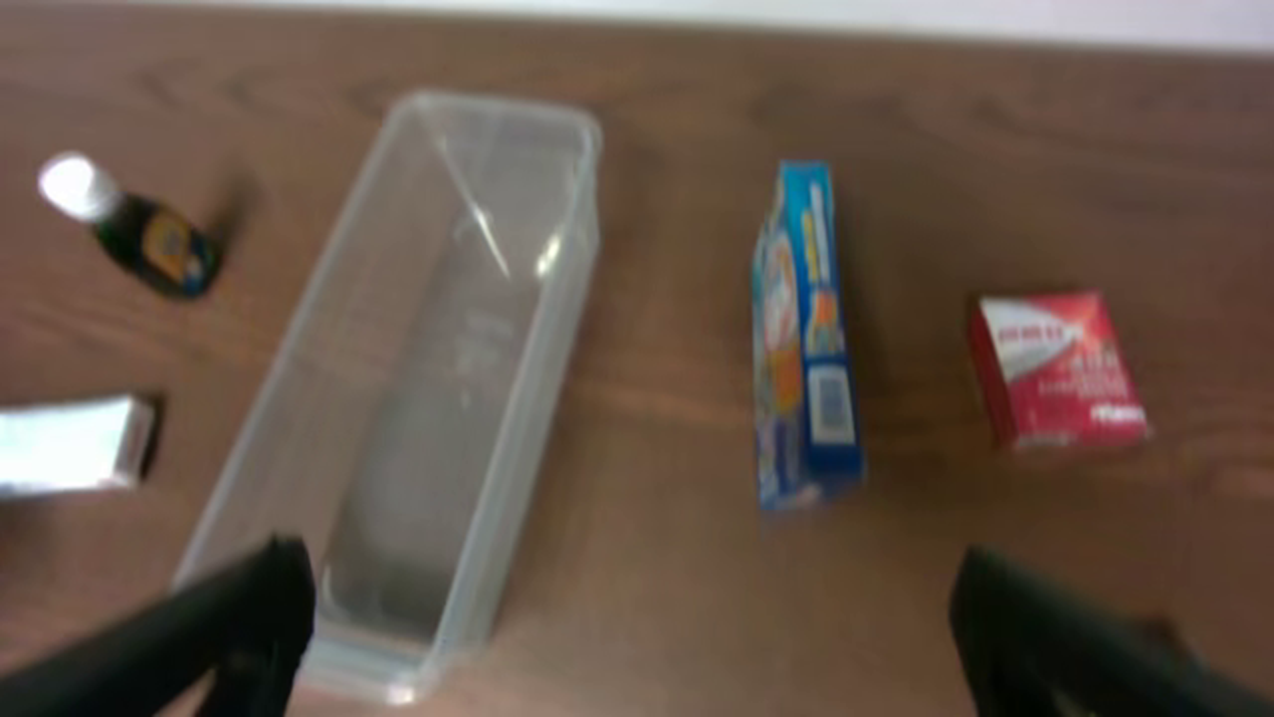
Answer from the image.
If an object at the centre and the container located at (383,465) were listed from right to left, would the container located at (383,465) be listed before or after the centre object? After.
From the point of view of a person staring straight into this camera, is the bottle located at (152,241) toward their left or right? Right.
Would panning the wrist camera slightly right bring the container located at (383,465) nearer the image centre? No.
